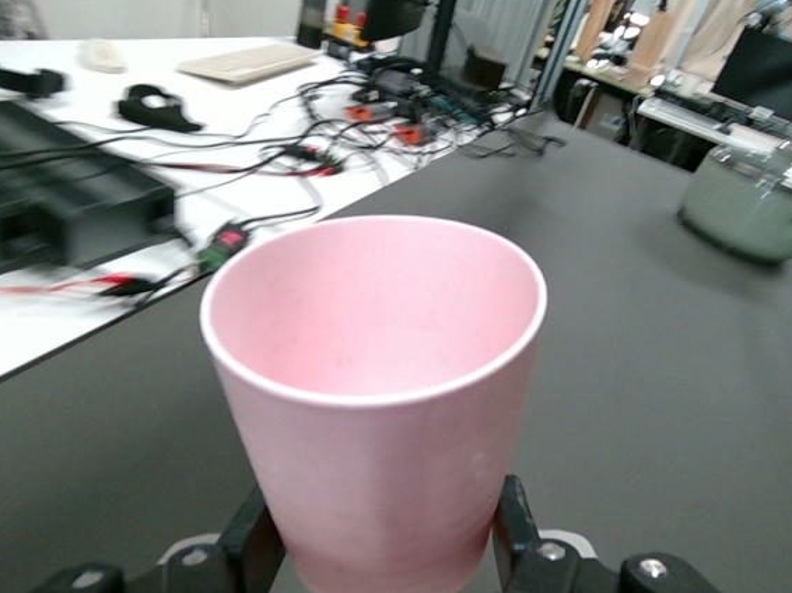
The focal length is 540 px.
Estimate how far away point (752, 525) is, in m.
0.448
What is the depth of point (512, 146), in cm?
119.1
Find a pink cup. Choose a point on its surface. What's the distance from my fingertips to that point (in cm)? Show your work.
Where the fingertips would meet: pixel (390, 525), depth ≈ 16.4 cm
Pink cup: pixel (368, 339), depth ≈ 14.8 cm
Ahead = object depth - fingertip depth = 14.8 - 16.4 = -1.6 cm
Right of the fingertips ≈ -0.5 cm
Down from the fingertips ≈ -5.7 cm
Total distance = sqrt(ahead^2 + right^2 + down^2) = sqrt((-1.6)^2 + (-0.5)^2 + (-5.7)^2) = 5.9 cm
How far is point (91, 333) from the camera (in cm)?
42.6
